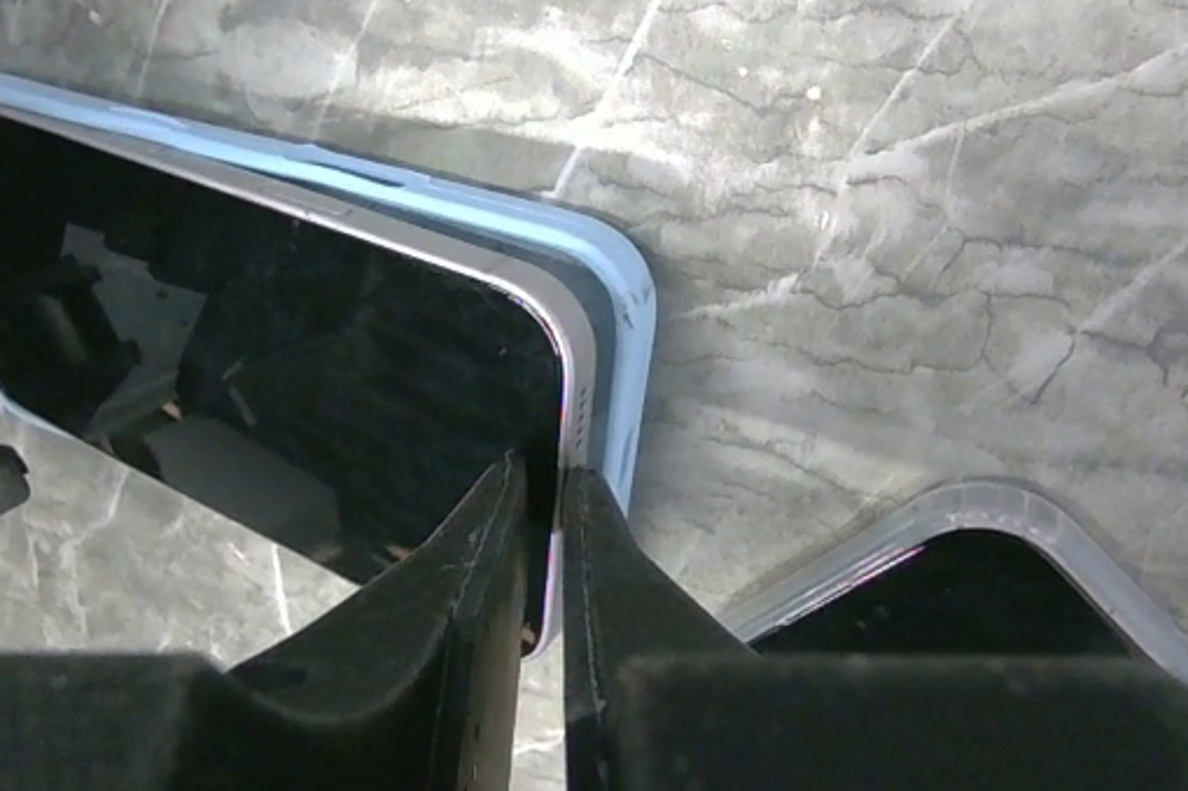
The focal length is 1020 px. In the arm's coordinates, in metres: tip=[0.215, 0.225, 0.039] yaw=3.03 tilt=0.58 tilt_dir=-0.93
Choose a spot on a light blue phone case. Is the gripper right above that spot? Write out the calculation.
Light blue phone case: at (512, 222)
Going straight down, the gripper lands at: (622, 395)
Error right in the picture ≈ -0.015 m
Error up in the picture ≈ 0.033 m
Picture right, in the arm's axes = (cos(yaw), sin(yaw)) = (cos(3.03), sin(3.03)) = (-0.994, 0.111)
Picture up, in the arm's axes = (-sin(yaw), cos(yaw)) = (-0.111, -0.994)
Move = error right · picture right + error up · picture up = -0.015 · (-0.994, 0.111) + 0.033 · (-0.111, -0.994) = (0.011, -0.034) m
New position = tip + move = (0.215, 0.225) + (0.011, -0.034) = (0.226, 0.191) m
Distance to move = √(0.011² + (-0.034)²) = 0.036 m
Lined up (within 0.02 m)? 0.036 ≥ 0.02, so no
